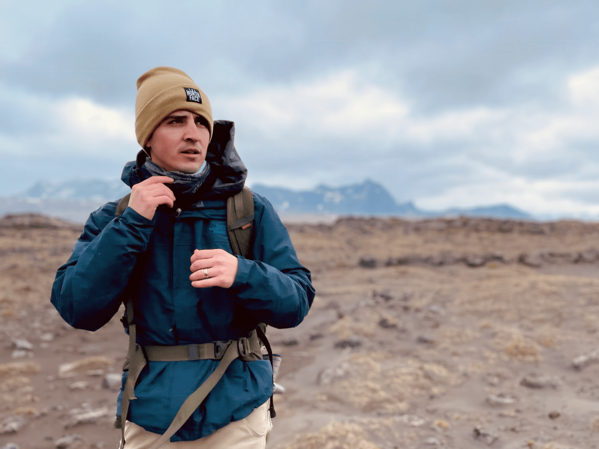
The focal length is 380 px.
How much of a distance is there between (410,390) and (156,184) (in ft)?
19.5

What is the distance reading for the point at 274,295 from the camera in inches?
62.7

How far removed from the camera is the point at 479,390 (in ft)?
20.6

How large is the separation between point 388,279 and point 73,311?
15044mm

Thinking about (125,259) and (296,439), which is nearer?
(125,259)

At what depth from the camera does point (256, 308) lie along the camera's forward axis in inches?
63.8

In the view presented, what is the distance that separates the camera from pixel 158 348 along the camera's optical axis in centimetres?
175

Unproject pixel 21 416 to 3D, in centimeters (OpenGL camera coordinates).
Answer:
(-406, -281, -557)

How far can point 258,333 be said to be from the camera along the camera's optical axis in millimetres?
1983

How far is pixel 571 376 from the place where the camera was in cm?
648

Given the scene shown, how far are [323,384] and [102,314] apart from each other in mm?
5702

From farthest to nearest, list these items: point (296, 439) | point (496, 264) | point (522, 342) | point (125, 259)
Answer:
point (496, 264), point (522, 342), point (296, 439), point (125, 259)

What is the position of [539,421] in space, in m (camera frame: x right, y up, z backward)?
(3.24, -2.66, -5.14)

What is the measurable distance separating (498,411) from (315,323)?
5.29 meters

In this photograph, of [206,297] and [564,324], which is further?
[564,324]

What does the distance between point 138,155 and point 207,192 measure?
1.65ft

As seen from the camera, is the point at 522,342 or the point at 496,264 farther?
the point at 496,264

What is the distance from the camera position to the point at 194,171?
1828mm

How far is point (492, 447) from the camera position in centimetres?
464

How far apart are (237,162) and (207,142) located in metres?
0.19

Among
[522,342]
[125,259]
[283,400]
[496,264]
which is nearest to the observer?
[125,259]

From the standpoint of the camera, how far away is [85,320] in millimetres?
1614

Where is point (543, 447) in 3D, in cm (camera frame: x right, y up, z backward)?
(281, -257, -439)
